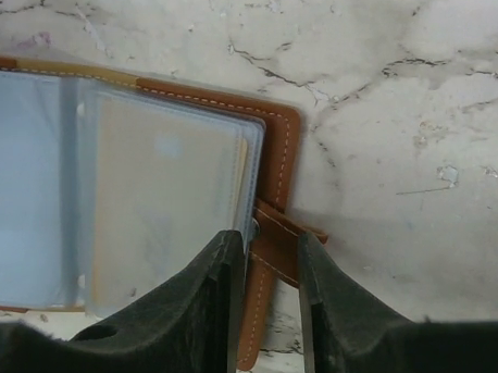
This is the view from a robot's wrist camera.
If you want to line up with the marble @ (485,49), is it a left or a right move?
From what I can see, right.
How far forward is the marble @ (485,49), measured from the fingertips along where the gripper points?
Something like 1.5 inches.
